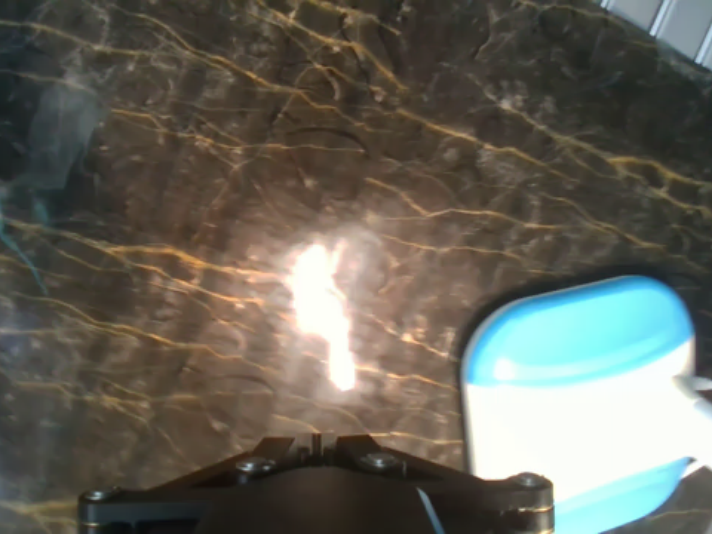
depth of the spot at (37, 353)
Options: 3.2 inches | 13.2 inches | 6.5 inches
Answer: 13.2 inches
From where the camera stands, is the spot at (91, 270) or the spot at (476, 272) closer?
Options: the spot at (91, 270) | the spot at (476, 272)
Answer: the spot at (91, 270)
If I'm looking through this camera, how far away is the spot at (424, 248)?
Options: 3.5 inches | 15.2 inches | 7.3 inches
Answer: 15.2 inches
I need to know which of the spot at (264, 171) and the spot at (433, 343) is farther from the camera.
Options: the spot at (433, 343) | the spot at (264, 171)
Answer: the spot at (433, 343)
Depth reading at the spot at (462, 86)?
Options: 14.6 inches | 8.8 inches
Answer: 14.6 inches
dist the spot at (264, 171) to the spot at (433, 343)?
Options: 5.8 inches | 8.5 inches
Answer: 5.8 inches
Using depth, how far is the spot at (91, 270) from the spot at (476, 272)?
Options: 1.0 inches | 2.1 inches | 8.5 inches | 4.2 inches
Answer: 8.5 inches
